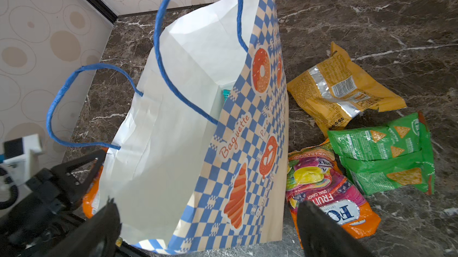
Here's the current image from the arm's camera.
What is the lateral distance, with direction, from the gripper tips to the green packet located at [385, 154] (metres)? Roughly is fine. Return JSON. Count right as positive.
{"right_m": 0.29}
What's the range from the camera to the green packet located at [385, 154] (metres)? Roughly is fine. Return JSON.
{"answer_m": 0.30}
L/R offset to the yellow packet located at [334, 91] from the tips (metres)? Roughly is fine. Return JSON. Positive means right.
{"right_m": 0.25}
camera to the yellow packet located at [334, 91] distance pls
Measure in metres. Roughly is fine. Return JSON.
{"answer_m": 0.36}
